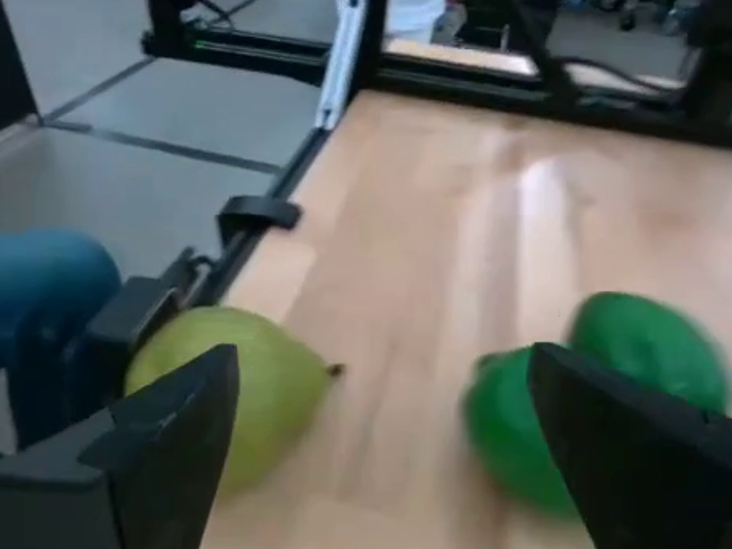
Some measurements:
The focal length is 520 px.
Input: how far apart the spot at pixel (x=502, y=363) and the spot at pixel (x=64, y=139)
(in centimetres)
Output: 224.1 centimetres.
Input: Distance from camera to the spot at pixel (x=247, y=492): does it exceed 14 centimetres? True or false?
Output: True.
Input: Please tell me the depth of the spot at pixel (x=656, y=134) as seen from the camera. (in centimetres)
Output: 54.1 centimetres.
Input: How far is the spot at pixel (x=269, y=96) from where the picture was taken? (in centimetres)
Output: 241.2 centimetres.
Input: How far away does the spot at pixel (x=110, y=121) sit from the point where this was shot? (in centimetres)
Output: 211.8 centimetres.
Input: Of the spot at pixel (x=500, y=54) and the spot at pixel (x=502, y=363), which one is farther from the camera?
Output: The spot at pixel (x=500, y=54).
